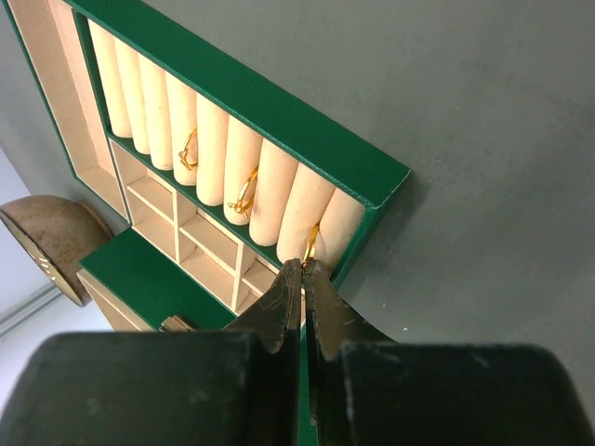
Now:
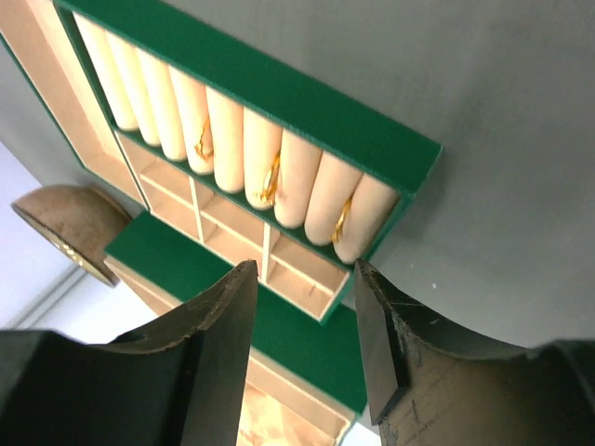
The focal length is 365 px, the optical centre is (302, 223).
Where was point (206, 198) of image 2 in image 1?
[188, 215]
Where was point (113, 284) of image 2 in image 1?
[83, 303]
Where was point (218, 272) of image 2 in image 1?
[189, 295]
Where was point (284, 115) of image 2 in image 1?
[264, 125]
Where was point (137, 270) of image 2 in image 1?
[107, 285]
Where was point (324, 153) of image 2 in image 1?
[299, 166]
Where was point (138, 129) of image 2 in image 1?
[131, 137]
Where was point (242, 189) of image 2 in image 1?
[220, 202]
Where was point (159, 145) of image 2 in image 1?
[148, 153]
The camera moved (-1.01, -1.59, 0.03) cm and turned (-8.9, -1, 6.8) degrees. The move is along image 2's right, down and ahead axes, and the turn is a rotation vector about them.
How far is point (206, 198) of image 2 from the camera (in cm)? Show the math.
Match in image 1: (188, 215)
Lens distortion: small
Without the rotation = (188, 215) rotated by (8.9, 1, -6.8) degrees = (190, 171)
Parallax in y = 171 - 198 = -27 px
Pixels from centre = 171 - 223 = -52 px
Depth = (focal length * move down - pixels from centre * move ahead) / parallax = (365 * (-1.59) - (-52) * 0.03) / (-27) = (-580.35 - (-1.56)) / (-27) = -578.79 / (-27) = 21.4 cm
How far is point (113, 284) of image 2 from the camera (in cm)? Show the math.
Match in image 1: (83, 303)
Lens distortion: small
Without the rotation = (83, 303) rotated by (8.9, 1, -6.8) degrees = (104, 269)
Parallax in y = 269 - 284 = -15 px
Pixels from centre = 269 - 223 = 46 px
Depth = (focal length * move down - pixels from centre * move ahead) / parallax = (365 * (-1.59) - 46 * 0.03) / (-15) = (-580.35 - 1.38) / (-15) = -581.73 / (-15) = 38.8 cm
